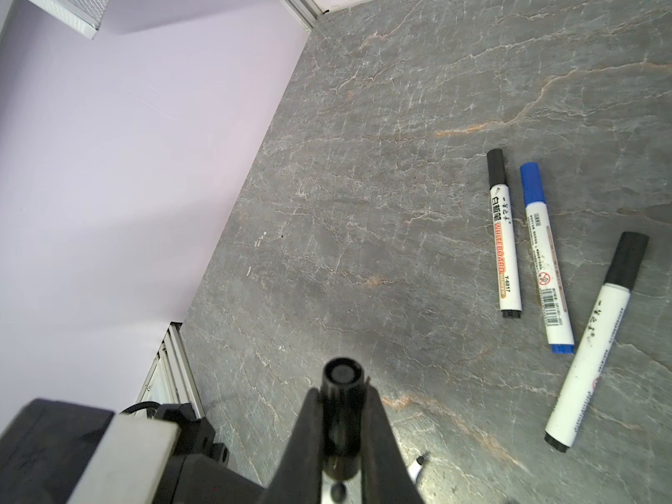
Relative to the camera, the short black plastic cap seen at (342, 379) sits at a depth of 9 centimeters.
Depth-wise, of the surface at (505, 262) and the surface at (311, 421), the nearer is the surface at (311, 421).
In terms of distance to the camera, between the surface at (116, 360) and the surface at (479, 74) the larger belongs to the surface at (116, 360).
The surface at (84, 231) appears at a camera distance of 51 centimeters.
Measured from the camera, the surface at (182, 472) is 15 centimeters away.
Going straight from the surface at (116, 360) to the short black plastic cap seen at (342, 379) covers 75 centimeters.
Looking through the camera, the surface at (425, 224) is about 29 centimeters away.
